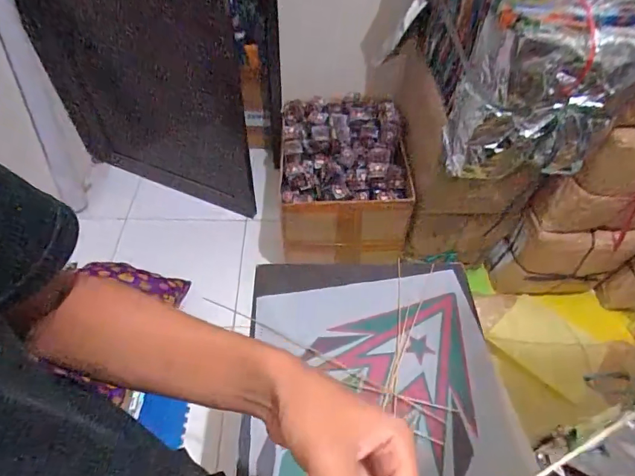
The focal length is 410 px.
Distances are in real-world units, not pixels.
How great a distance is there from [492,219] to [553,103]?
0.590 meters

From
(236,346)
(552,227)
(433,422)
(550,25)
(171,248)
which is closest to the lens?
(236,346)

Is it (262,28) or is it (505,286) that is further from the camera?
(505,286)

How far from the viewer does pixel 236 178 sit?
184.8 cm

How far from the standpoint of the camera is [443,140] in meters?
1.141

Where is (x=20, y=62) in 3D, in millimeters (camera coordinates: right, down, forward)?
(-1032, -611, 1474)

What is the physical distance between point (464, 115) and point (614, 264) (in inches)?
36.04

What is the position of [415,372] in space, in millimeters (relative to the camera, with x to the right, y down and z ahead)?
(159, 217, 664)

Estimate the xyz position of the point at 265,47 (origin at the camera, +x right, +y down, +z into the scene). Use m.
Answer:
(-0.192, -0.703, 1.520)

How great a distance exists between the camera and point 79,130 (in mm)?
1833

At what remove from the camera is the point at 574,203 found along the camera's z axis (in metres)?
1.252

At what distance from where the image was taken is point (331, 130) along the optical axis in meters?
1.436

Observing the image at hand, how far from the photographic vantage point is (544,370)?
1.407 m

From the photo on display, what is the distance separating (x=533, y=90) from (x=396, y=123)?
0.660 m

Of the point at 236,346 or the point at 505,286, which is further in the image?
the point at 505,286

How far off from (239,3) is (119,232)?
1110 millimetres

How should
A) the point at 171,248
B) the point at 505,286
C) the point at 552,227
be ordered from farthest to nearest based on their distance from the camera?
1. the point at 171,248
2. the point at 505,286
3. the point at 552,227

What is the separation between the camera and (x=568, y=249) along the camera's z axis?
1.394 metres

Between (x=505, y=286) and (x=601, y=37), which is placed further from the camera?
(x=505, y=286)

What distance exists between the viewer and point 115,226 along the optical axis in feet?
6.186

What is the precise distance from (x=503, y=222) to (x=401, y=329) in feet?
2.890

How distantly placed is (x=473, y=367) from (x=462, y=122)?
2.006 ft

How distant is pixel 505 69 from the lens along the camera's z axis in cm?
82.5
